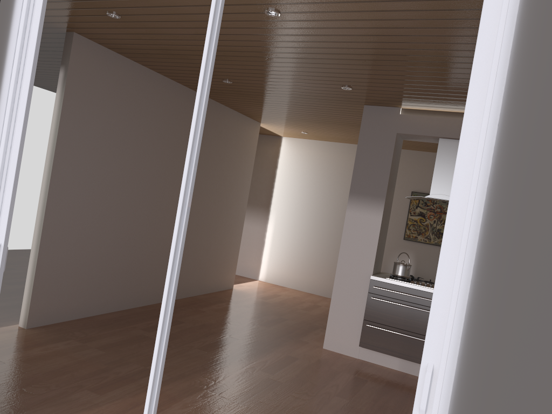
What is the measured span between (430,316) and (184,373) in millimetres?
2809

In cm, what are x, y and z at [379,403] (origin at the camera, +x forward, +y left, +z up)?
(396, -85, -163)

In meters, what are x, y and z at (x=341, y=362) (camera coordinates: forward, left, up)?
(4.87, -0.67, -1.58)

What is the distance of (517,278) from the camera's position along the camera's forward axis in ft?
4.72

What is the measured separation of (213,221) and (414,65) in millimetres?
3984

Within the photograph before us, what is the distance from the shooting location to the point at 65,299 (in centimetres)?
466

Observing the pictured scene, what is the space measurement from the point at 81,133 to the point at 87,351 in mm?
1992

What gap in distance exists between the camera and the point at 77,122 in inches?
176

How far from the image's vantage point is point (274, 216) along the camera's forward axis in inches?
347

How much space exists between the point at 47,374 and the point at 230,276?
13.9 ft

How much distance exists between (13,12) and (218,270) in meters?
5.15

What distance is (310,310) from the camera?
703 cm

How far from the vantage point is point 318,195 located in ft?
27.8

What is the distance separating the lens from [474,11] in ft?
8.48

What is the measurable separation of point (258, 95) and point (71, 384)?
3.64 metres

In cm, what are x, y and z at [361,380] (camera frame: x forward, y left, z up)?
(444, -79, -161)

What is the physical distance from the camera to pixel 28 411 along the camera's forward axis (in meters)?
2.91

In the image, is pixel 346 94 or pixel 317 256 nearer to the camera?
pixel 346 94

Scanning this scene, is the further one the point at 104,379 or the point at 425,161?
the point at 425,161

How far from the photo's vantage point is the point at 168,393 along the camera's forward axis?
3484mm

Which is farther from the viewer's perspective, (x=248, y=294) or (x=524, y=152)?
(x=248, y=294)

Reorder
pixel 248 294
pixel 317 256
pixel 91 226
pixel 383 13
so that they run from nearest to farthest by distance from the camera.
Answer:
pixel 383 13, pixel 91 226, pixel 248 294, pixel 317 256

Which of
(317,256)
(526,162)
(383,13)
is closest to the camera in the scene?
(526,162)
